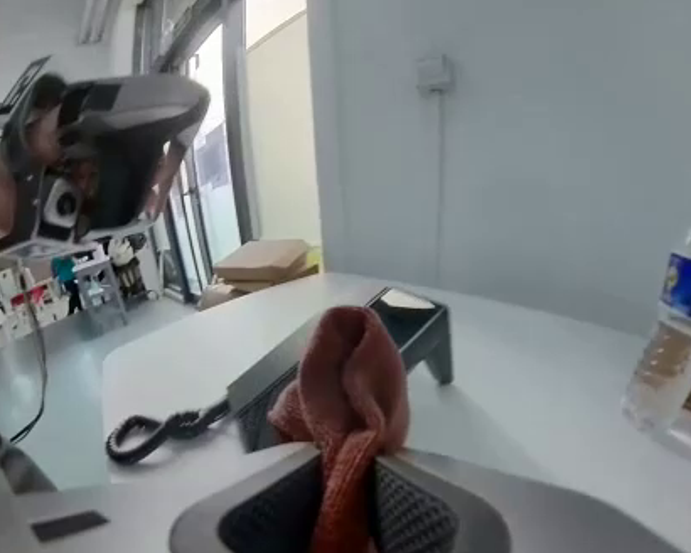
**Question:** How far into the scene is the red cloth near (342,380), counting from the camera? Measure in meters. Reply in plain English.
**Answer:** The estimated depth of the red cloth near (342,380) from the camera is 0.097 m.

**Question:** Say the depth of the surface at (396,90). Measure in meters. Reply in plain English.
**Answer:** The surface at (396,90) appears at a camera distance of 0.576 m.

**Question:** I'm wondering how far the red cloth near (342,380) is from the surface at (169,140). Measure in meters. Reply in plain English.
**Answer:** Measured in 3D, the distance from the surface at (169,140) to the red cloth near (342,380) is 0.180 m.

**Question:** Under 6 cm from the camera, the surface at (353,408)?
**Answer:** No

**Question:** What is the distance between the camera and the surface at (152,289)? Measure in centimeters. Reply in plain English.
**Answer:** Measured from the camera, the surface at (152,289) is 317.8 cm away.

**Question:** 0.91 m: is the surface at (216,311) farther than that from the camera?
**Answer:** No

